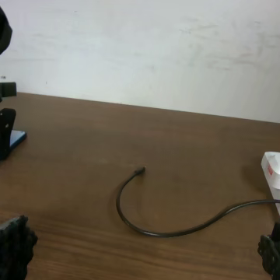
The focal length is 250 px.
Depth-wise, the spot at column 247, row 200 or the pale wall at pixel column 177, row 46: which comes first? the spot at column 247, row 200
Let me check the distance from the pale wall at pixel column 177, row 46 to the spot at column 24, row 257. about 53.5 cm
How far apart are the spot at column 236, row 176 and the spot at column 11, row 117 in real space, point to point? about 36.2 cm
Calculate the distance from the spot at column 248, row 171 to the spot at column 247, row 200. about 7.5 cm
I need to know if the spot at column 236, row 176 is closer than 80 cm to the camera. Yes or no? yes
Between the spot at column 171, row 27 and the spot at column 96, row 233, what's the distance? about 43.9 cm
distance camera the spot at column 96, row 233 about 29.6 cm
